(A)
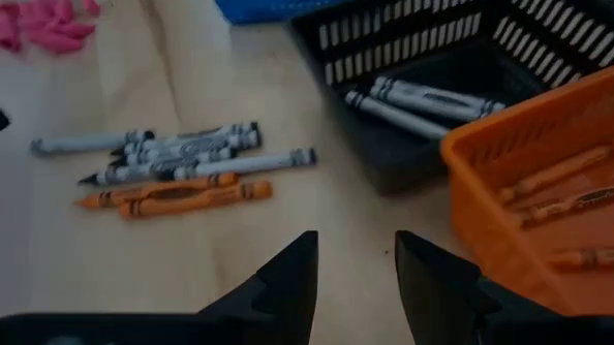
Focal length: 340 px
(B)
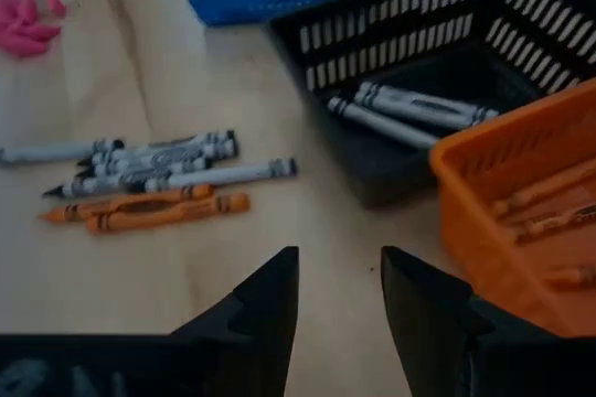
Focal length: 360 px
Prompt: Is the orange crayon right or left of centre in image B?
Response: left

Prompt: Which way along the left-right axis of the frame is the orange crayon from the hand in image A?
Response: left

